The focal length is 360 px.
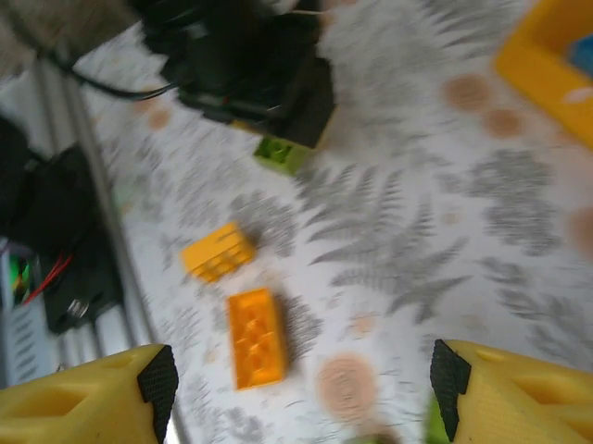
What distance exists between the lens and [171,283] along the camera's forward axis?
0.987 feet

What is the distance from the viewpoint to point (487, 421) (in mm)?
69

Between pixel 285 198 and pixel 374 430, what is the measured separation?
181 millimetres

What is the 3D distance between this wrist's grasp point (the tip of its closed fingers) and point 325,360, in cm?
16.5

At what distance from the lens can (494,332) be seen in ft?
0.745

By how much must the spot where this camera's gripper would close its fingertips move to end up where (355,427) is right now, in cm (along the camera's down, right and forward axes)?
(9.4, 3.4, 13.2)

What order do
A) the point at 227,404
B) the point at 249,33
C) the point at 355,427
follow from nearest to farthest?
the point at 249,33 < the point at 355,427 < the point at 227,404

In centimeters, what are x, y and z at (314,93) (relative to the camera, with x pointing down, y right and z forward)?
(-7.6, 0.9, 21.4)

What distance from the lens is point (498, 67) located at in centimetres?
26.8

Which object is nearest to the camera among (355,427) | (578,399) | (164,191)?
(578,399)

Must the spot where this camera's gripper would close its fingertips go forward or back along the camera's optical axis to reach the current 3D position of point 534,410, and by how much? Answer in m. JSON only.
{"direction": "back", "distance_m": 0.035}

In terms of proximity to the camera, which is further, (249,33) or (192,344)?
(192,344)

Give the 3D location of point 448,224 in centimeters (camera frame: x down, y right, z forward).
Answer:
(0.2, 10.9, 26.2)

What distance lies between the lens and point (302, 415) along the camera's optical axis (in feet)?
0.773

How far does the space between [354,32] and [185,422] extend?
37.7 centimetres

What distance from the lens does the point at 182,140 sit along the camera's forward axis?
14.31 inches

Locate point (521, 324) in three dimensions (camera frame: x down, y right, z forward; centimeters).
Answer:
(6.5, 14.0, 22.5)

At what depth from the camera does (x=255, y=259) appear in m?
0.290

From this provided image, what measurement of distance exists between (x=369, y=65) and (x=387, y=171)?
0.390 ft

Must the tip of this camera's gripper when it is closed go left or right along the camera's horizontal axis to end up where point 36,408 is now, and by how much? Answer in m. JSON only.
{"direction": "left", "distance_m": 0.049}

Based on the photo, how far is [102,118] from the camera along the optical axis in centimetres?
41.1

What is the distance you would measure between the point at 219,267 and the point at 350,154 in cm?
14.2

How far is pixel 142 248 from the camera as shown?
323 millimetres

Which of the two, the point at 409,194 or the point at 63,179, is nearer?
the point at 409,194

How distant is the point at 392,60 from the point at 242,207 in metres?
0.196

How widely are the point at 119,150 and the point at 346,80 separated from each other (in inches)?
9.67
